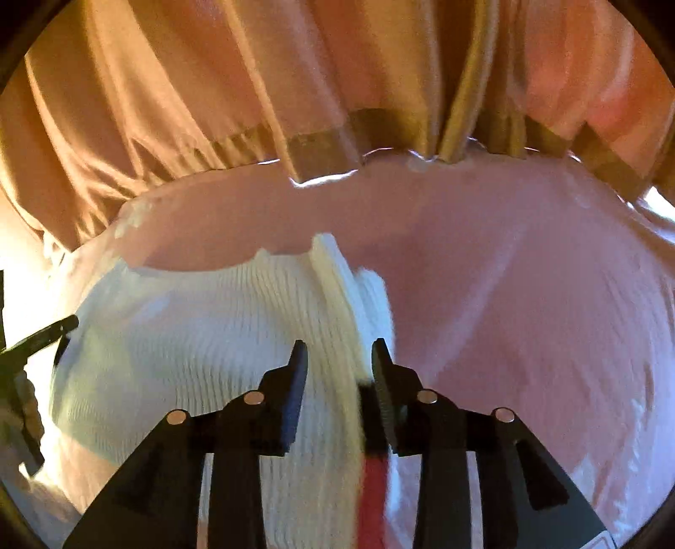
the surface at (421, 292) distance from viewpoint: 21.4 cm
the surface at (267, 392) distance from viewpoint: 8.0 cm
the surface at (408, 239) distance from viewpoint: 25.5 cm
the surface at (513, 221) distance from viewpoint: 24.5 cm
